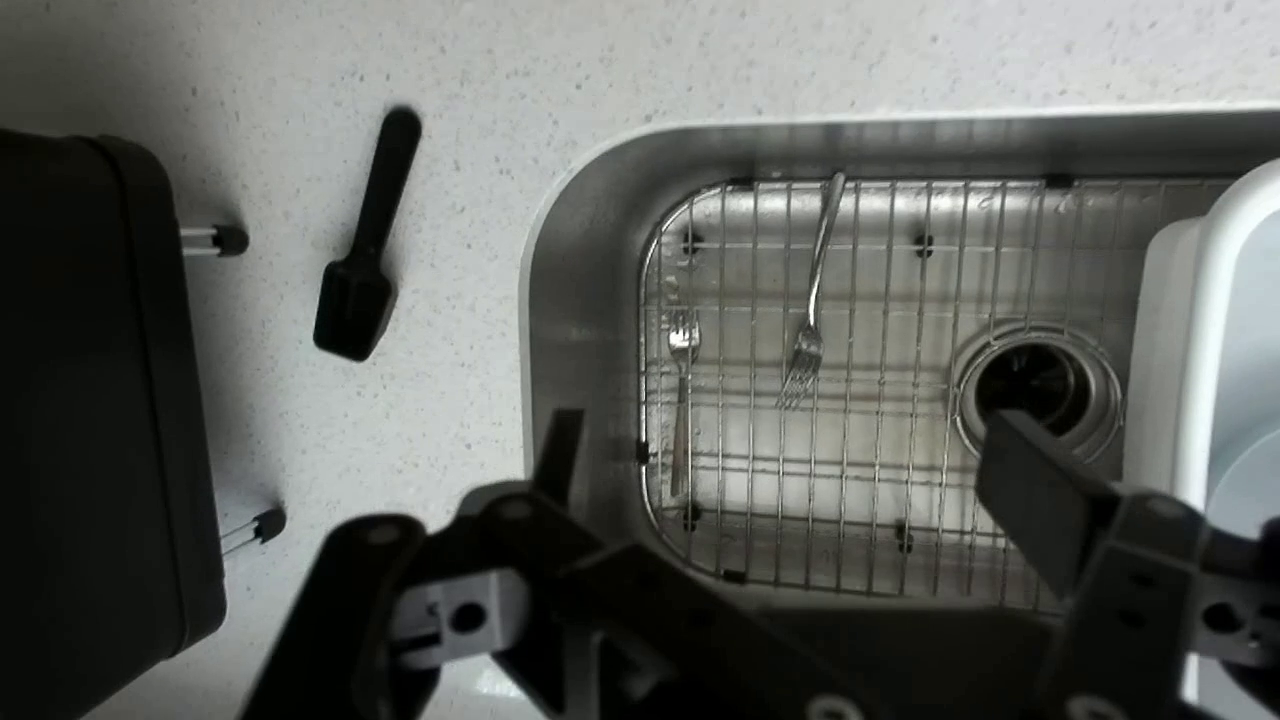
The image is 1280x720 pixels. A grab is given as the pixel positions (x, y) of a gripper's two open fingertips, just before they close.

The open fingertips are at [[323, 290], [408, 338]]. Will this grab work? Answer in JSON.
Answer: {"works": true}

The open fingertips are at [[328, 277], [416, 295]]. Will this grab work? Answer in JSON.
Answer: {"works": true}

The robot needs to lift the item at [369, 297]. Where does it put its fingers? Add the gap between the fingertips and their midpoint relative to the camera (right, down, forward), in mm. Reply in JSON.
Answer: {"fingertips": [[351, 227], [409, 244]], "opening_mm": 39, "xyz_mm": [-159, -76, 440]}

